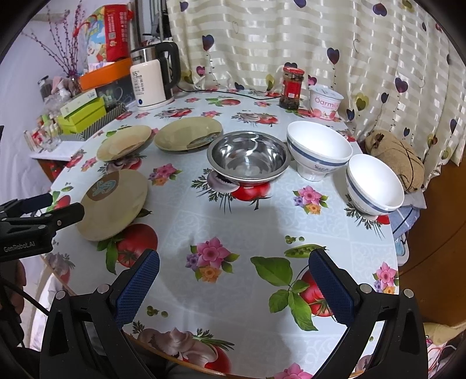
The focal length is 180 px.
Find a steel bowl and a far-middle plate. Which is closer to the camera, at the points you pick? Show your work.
Steel bowl: pixel (250, 157), depth ≈ 30.9 cm
Far-middle plate: pixel (188, 134), depth ≈ 37.3 cm
Depths: 30.9 < 37.3
Closer to the camera: steel bowl
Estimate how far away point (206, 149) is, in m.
0.338
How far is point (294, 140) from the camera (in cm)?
23.0
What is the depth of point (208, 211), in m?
0.244
